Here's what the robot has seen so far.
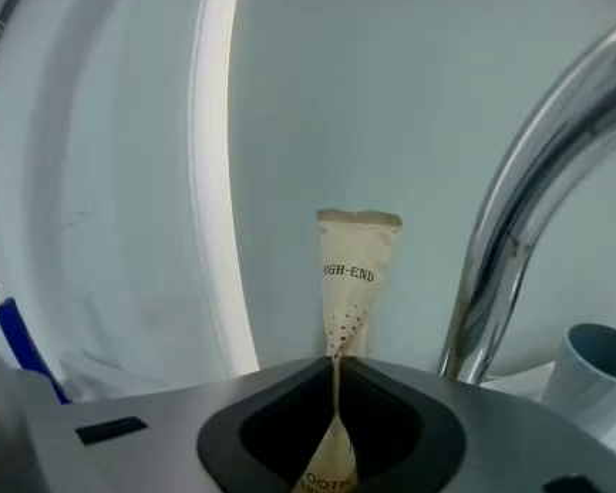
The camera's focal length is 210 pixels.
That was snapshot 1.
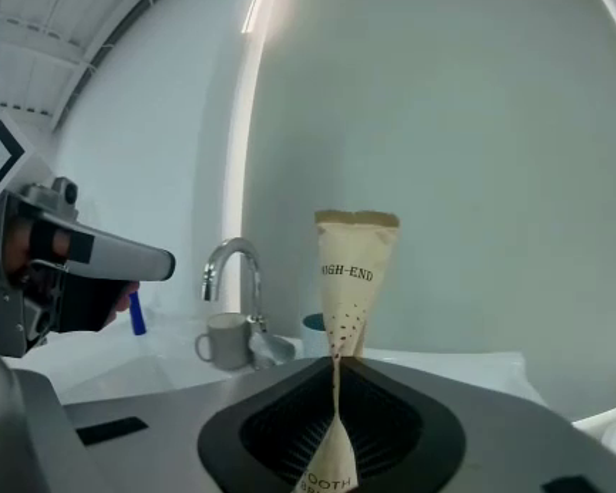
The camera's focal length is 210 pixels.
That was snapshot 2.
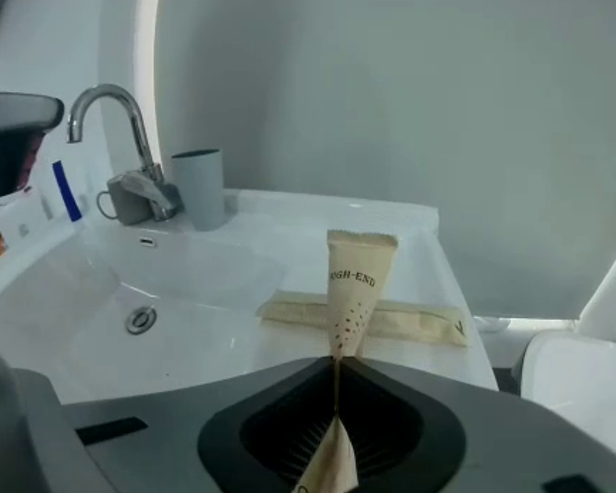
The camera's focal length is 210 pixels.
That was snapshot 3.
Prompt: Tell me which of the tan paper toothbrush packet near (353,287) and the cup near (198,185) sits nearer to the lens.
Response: the tan paper toothbrush packet

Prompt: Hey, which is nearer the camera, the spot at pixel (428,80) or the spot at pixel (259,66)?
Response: the spot at pixel (428,80)

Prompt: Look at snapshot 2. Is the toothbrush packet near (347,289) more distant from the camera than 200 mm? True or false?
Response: false

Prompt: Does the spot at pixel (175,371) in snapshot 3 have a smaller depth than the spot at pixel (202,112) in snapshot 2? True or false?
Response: true

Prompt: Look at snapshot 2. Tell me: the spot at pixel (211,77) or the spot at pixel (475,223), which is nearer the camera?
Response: the spot at pixel (475,223)

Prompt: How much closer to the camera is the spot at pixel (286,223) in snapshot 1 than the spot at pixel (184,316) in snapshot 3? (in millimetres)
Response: 62 mm

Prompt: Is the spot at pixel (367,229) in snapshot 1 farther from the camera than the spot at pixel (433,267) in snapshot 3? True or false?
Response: false

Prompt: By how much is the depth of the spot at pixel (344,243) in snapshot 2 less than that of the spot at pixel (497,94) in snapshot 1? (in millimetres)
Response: 69 mm

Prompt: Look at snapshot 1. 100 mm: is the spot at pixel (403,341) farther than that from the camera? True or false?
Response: true

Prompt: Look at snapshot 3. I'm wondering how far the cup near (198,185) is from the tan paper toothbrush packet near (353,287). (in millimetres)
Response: about 292 mm

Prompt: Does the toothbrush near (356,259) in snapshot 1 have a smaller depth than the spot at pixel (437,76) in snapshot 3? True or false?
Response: true

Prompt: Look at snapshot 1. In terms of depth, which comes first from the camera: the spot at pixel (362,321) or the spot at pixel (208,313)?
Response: the spot at pixel (362,321)

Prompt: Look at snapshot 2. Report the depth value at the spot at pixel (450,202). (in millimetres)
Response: about 412 mm

